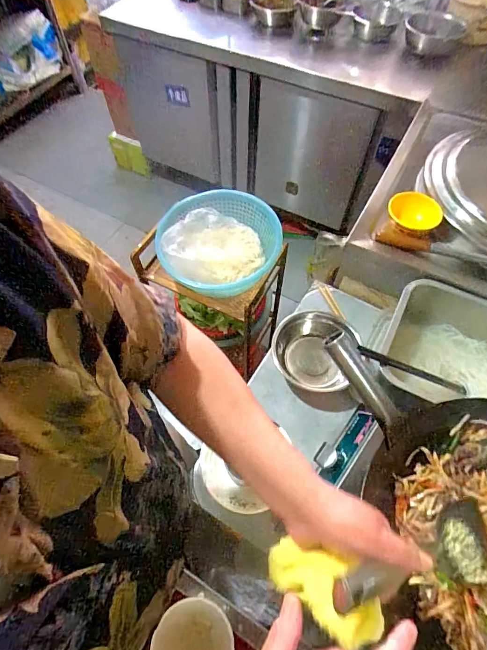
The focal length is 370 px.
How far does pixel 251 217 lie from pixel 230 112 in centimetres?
103.0

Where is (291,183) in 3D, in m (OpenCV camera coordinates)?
(0.225, -0.669, 1.745)

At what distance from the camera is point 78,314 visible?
0.231m

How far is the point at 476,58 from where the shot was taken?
50.98 inches

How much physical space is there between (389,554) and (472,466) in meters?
0.310

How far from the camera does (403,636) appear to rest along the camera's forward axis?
0.261 metres

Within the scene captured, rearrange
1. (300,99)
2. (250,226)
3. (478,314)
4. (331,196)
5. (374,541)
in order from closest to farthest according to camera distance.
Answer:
1. (374,541)
2. (478,314)
3. (250,226)
4. (300,99)
5. (331,196)

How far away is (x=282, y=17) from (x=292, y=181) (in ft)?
1.972

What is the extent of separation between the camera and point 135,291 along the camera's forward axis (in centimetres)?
31.3

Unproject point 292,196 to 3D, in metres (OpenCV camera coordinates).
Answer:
(0.237, -0.628, 1.804)

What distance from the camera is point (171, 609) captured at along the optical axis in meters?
0.527

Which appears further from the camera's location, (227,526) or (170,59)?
(170,59)

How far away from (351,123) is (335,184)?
28.1 centimetres

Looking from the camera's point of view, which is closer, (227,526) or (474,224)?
(227,526)

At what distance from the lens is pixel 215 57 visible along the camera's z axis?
1349mm

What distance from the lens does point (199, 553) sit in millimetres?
667

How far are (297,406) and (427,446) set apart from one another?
0.308 metres

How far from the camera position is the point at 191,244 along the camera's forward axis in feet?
3.127

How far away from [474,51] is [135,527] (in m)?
1.716

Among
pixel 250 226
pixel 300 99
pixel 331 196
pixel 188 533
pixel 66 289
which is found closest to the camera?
pixel 66 289

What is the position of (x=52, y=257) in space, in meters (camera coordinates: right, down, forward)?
(-0.118, -0.041, 0.225)

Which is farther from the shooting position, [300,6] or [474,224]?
[300,6]

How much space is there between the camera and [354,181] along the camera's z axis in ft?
4.994
